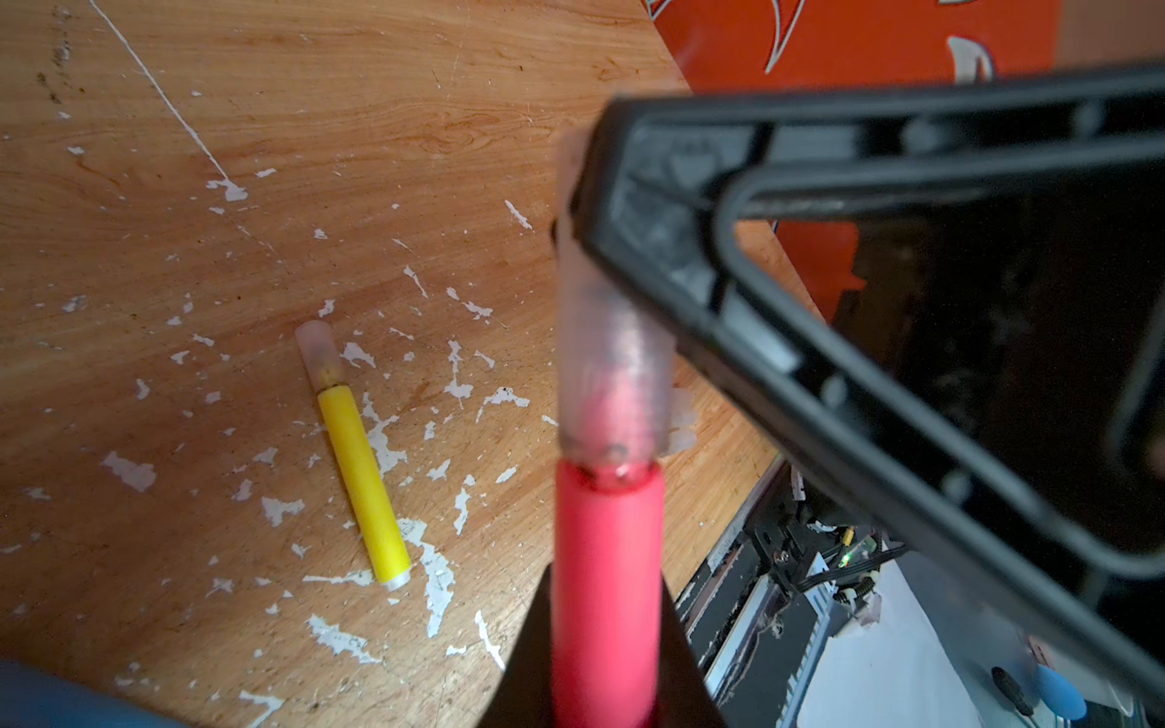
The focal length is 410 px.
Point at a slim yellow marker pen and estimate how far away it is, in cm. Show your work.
Pixel: (313, 335)
Edge pixels: (310, 321), (399, 587)
Apparent size = √((399 − 310)² + (587 − 321)²) = 280 px
Actual size ≈ 13.6 cm
Distance = focal length × actual size / apparent size = 410 × 13.6 / 280 = 19.9 cm
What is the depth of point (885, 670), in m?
0.388
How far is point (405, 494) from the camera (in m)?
0.222
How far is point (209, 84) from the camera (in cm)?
23.6
